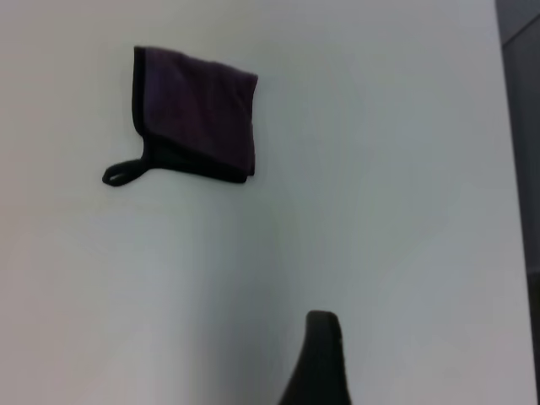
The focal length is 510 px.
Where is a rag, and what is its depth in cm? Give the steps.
Location: (196, 114)
Edges: (178, 171), (181, 53)
Size in the image = sqrt((181 - 178)^2 + (171 - 53)^2) = 118 px
Physical size ≈ 11.0 cm
Distance from the camera = focal length * physical size / size in the image = 510 * 11.0 / 118 = 47.5 cm
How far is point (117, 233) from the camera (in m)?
0.447
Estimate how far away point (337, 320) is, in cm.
46.2
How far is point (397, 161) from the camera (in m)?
0.506
